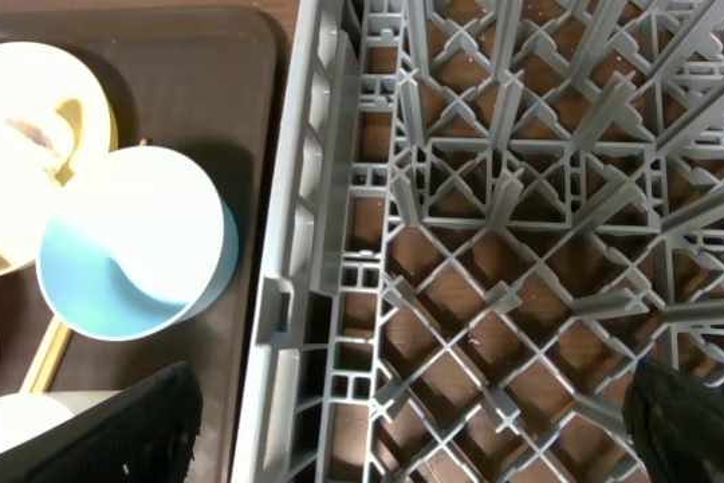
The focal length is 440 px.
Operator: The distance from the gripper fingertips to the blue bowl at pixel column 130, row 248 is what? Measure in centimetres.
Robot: 28.6cm
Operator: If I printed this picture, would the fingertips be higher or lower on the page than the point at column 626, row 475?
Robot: higher
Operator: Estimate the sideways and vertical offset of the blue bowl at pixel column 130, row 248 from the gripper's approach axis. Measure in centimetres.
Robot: 19.5cm left, then 6.1cm down
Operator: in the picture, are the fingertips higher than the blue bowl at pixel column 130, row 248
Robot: no
